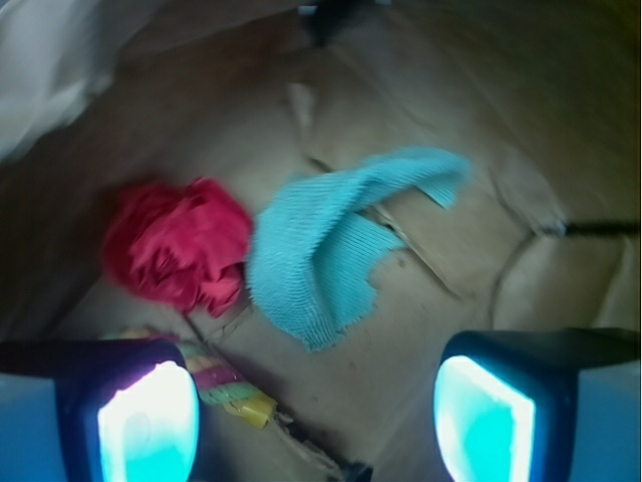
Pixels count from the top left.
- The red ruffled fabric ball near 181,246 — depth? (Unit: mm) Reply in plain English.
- The z-distance from the camera to the red ruffled fabric ball near 181,246 is 120 mm.
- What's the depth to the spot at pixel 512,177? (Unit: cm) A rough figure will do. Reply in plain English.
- The depth of the spot at pixel 512,177 is 17 cm.
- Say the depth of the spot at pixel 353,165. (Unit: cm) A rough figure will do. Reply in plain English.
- In this image, the depth of the spot at pixel 353,165 is roughly 17 cm.
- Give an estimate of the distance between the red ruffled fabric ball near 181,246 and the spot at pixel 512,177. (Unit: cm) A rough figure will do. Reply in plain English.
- As the crow flies, the red ruffled fabric ball near 181,246 to the spot at pixel 512,177 is 16 cm.
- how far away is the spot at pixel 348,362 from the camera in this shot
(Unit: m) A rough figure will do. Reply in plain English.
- From the viewpoint of this photo, the spot at pixel 348,362 is 0.17 m away.
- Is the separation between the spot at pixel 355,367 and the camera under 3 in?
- no
